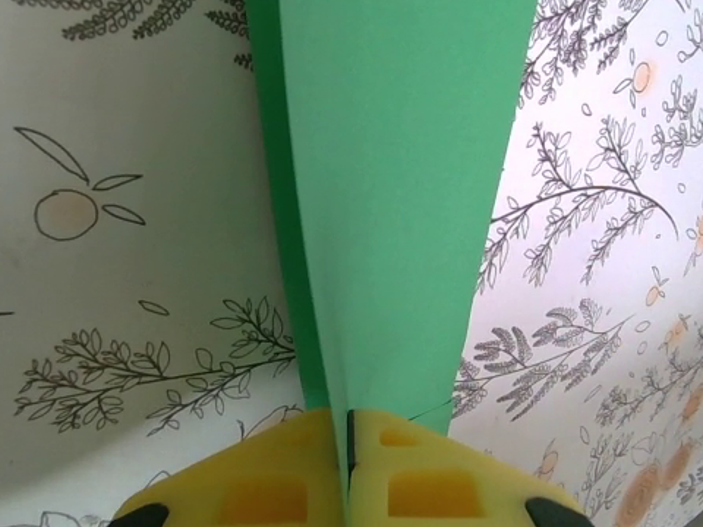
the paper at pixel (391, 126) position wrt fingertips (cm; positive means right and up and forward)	0.9, 4.2, 3.7
